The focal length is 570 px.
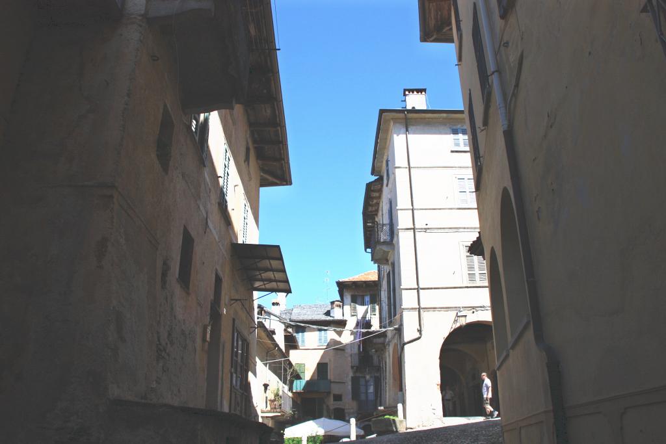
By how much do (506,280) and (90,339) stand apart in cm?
649

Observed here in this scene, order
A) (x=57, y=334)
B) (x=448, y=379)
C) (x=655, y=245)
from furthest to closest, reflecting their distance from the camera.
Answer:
(x=448, y=379), (x=57, y=334), (x=655, y=245)

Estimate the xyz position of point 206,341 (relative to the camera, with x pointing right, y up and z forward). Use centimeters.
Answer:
(-252, -238, 1132)

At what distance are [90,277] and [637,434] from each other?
5351 millimetres

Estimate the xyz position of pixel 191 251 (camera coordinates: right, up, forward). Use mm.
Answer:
(-2606, -551, 10484)

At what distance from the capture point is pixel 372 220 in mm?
34344

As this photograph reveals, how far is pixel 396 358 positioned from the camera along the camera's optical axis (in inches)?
968

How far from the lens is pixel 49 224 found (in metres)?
6.38

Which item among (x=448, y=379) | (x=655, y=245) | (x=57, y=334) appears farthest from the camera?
(x=448, y=379)

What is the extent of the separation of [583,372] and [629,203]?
2081mm

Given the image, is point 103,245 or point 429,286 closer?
point 103,245

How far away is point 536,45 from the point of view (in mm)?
6324

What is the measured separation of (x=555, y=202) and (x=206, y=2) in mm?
5291

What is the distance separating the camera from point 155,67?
807 cm

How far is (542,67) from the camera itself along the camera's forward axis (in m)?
6.14

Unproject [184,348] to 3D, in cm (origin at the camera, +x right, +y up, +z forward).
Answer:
(-250, -213, 958)

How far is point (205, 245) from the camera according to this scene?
11.5 meters

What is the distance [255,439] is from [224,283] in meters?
4.38

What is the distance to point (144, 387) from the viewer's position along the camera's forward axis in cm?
729

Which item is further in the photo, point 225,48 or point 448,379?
point 448,379

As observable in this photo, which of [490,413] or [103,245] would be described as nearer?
[103,245]

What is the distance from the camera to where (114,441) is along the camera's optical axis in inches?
225

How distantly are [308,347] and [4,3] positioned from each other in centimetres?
4659
